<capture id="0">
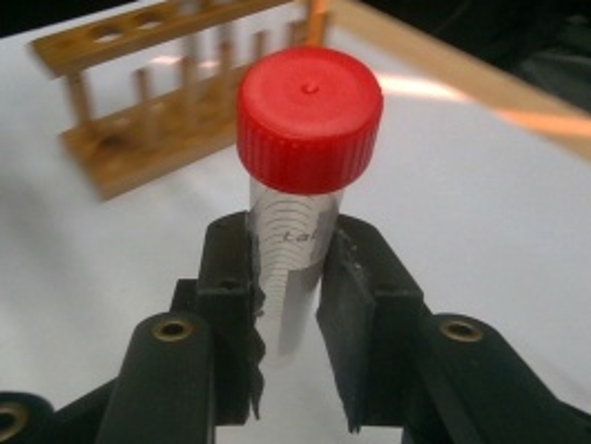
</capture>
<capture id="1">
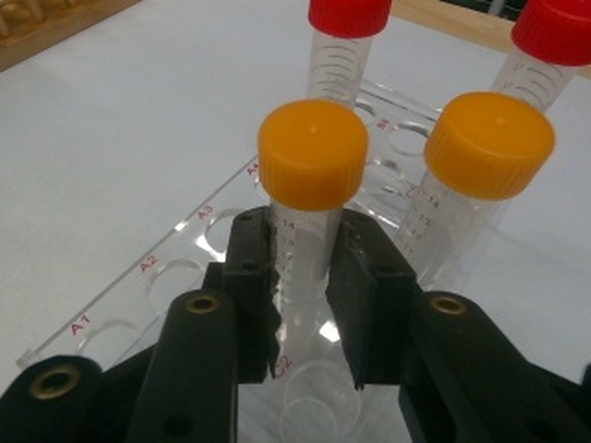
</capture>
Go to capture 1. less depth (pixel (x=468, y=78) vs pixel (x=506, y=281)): pixel (x=506, y=281)
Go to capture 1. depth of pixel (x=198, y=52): 30.4 cm
